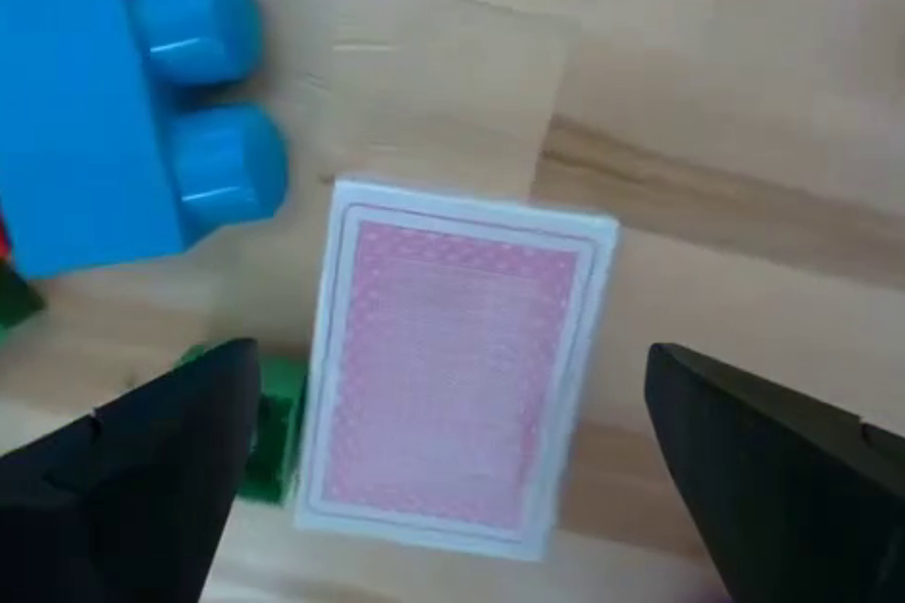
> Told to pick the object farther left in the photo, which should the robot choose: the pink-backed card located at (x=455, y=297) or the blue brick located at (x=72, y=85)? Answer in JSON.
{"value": "the blue brick"}
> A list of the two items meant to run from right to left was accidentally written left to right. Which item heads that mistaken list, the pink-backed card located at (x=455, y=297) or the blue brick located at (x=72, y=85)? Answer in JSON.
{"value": "the blue brick"}
